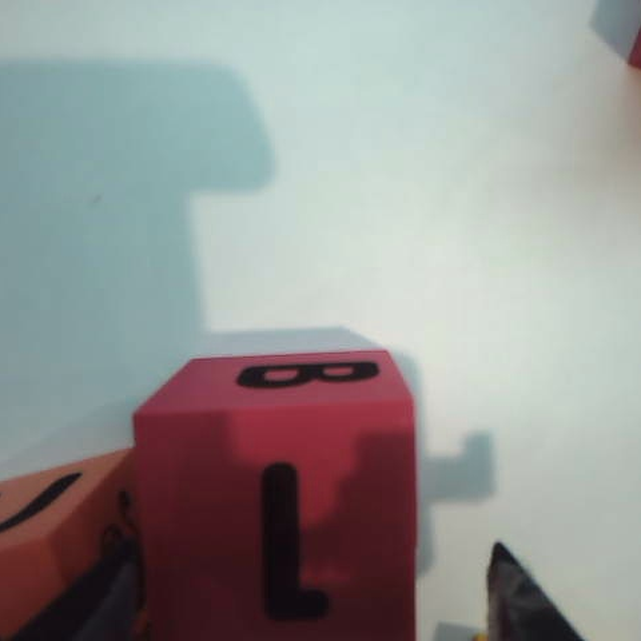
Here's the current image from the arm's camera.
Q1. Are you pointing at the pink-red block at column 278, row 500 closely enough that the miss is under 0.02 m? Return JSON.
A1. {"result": true}

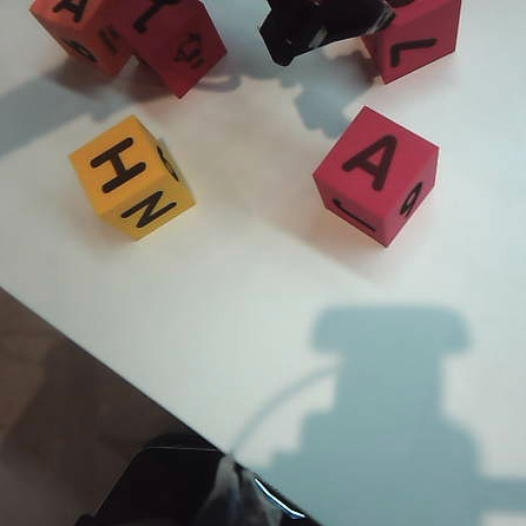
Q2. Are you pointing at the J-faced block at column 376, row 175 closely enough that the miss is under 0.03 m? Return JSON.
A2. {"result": false}

